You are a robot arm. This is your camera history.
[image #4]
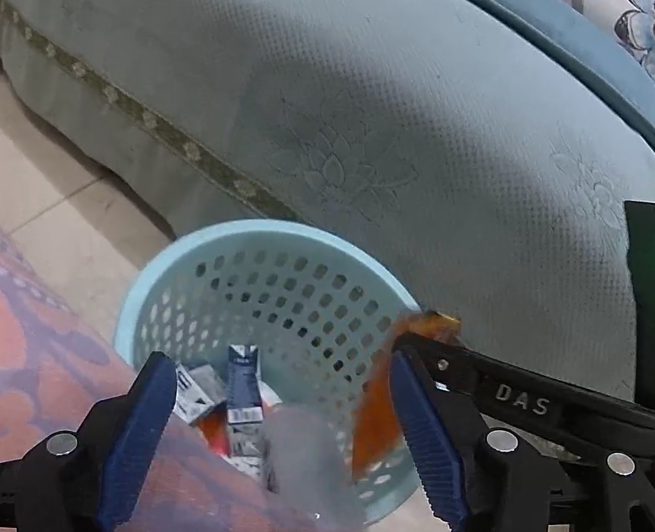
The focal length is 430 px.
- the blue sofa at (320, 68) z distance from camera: 35.2 centimetres
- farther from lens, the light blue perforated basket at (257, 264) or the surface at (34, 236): The surface at (34, 236)
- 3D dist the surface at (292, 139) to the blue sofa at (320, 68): 8.3 centimetres
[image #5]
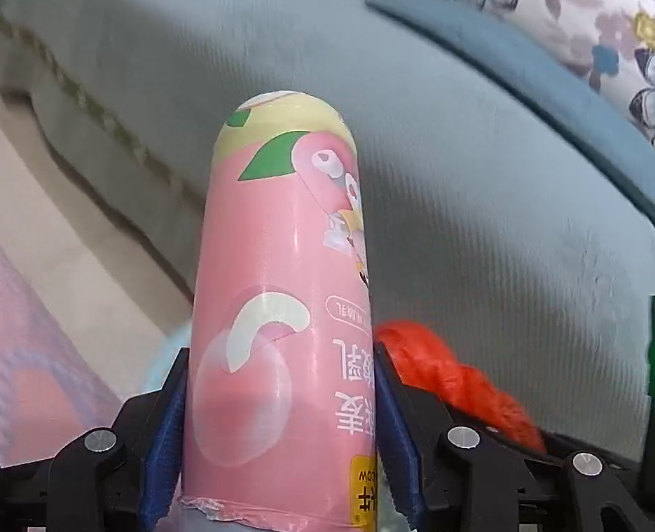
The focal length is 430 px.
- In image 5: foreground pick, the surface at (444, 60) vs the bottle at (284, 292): The bottle at (284, 292)
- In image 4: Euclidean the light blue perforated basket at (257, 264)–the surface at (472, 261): 20.4 centimetres
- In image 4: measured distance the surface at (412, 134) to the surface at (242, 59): 18.0 centimetres
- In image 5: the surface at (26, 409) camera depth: 12.2 centimetres
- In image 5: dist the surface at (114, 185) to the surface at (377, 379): 64.5 centimetres
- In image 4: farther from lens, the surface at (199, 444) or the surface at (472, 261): The surface at (472, 261)
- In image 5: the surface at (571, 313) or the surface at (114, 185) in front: The surface at (571, 313)
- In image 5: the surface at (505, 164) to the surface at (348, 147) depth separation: 29.5 centimetres
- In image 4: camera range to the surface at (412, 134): 35.3 centimetres
